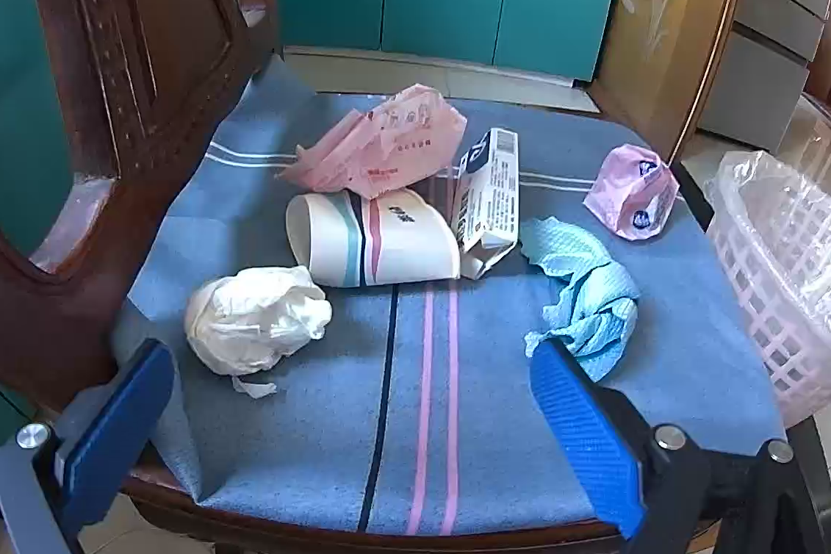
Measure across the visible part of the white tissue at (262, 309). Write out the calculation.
Physical span: about 6.7 cm
Endpoints: (211, 369), (300, 266)
Span in the image = sqrt((300 - 211)^2 + (369 - 266)^2) = 136 px
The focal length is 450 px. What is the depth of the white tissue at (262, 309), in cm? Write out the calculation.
Depth = focal length * physical span / span in the image = 450 * 6.7 / 136 = 22.2 cm
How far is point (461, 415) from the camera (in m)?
0.20
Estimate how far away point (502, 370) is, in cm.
22.1
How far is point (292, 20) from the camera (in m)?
1.52
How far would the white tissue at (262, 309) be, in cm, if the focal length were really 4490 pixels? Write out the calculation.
Depth = focal length * physical span / span in the image = 4490 * 6.7 / 136 = 221.2 cm
